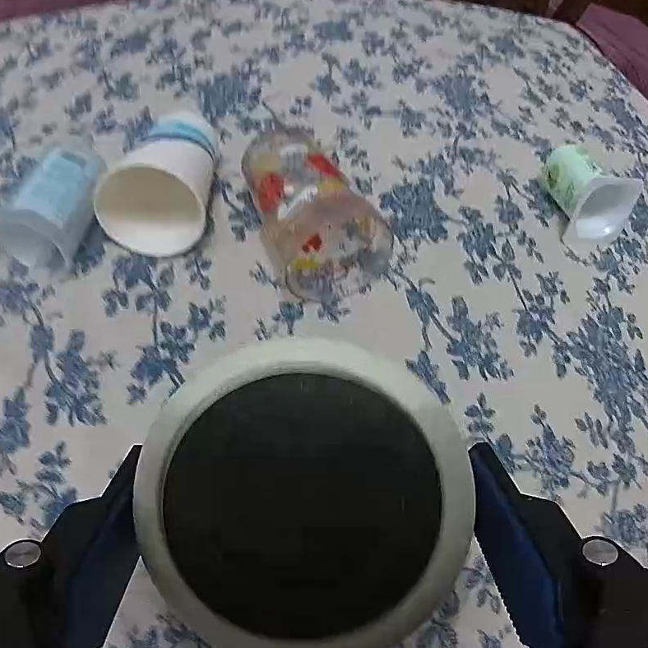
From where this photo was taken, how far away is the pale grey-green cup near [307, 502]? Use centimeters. 9.1 centimetres
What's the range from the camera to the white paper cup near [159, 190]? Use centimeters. 28.2 centimetres
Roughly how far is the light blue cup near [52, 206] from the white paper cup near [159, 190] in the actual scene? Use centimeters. 6.6 centimetres
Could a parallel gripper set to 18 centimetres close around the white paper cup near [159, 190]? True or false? true
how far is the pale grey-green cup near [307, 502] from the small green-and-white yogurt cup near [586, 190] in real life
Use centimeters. 32.5 centimetres
